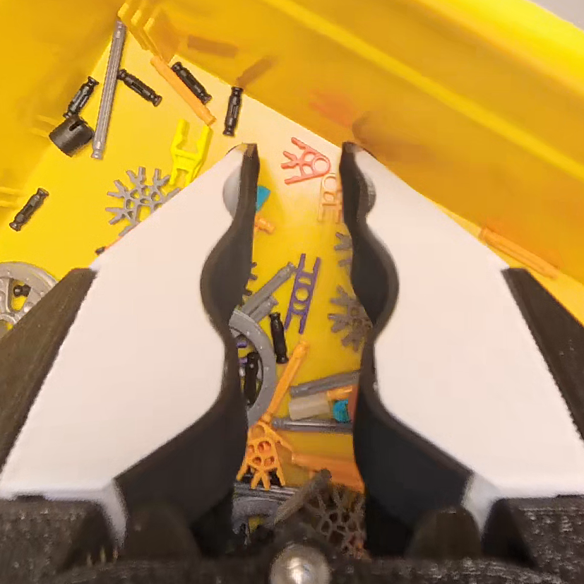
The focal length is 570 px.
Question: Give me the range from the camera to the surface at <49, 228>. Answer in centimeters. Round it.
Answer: 17

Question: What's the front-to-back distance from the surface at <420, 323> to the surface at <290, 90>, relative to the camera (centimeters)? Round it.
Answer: 5

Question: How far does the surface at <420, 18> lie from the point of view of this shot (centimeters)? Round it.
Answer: 7

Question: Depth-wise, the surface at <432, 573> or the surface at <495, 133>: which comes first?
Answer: surface at <432, 573>

